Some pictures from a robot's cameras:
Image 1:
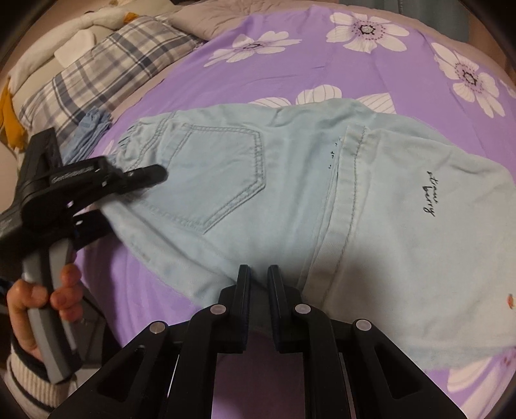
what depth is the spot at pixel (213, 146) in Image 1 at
16.3 cm.

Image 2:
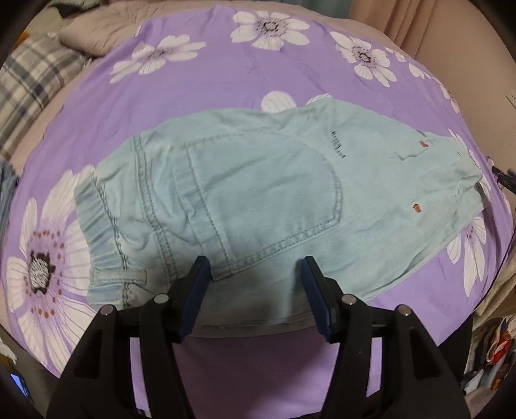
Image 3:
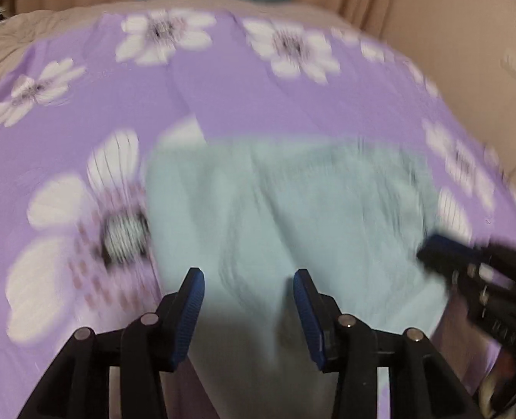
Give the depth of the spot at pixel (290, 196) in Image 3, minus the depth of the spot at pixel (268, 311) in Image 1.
5.2 cm.

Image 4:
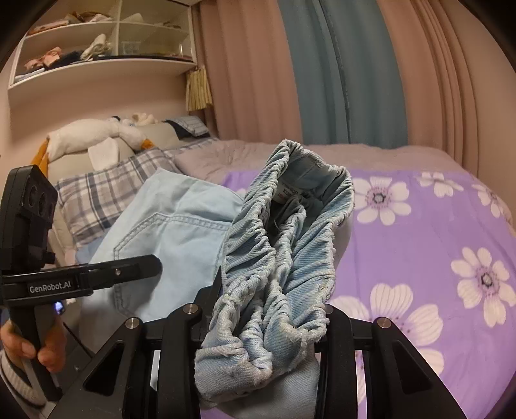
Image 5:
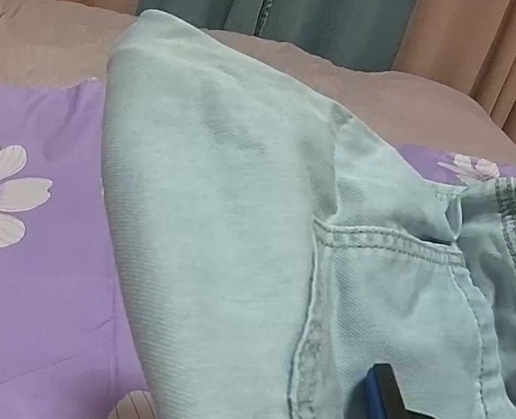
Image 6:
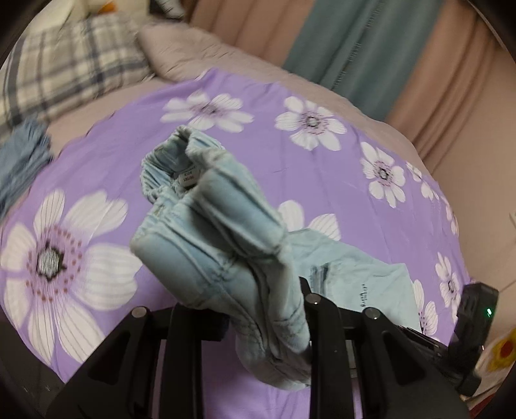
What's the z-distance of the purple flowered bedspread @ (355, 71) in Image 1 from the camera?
21.3 cm.

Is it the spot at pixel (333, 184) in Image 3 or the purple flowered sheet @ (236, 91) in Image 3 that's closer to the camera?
The spot at pixel (333, 184) in Image 3.

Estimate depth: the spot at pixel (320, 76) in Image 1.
21.8 cm.

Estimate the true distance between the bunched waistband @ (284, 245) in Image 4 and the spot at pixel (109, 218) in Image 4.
79.4 cm.

